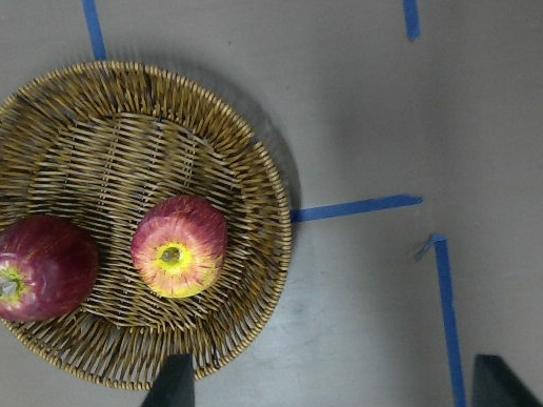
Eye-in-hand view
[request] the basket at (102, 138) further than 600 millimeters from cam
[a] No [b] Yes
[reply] a
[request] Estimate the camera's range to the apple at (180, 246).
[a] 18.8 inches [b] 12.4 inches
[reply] b
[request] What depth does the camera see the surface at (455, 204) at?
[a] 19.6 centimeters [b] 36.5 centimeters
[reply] b
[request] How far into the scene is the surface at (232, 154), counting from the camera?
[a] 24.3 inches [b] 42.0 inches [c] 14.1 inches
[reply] c
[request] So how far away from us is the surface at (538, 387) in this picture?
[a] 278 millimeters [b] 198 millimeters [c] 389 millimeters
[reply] c
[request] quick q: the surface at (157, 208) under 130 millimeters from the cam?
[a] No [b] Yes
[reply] a
